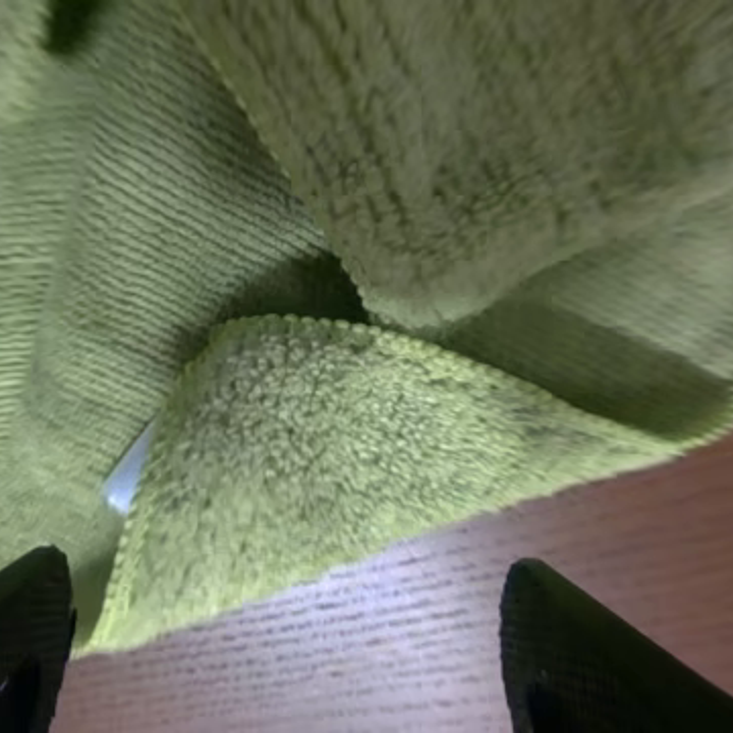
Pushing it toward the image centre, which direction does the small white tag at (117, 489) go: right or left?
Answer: right
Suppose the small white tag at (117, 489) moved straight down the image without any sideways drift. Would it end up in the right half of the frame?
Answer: no
